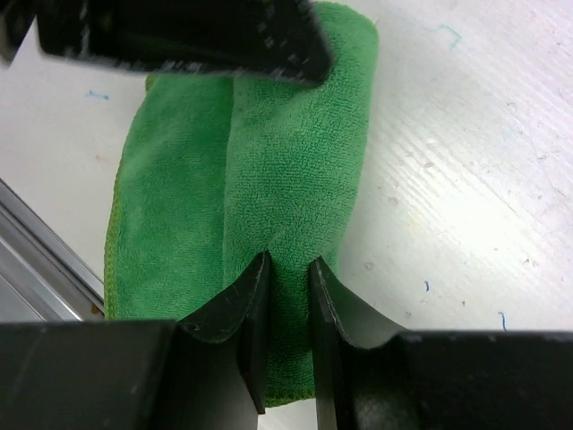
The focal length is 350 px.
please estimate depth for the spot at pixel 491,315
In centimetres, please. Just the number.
17.4
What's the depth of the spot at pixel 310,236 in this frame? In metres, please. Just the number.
0.130
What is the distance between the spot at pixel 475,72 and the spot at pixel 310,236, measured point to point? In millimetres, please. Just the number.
122
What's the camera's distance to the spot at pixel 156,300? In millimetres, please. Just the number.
170
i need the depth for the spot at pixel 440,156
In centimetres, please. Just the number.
17.5
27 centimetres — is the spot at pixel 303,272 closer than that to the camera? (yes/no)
yes
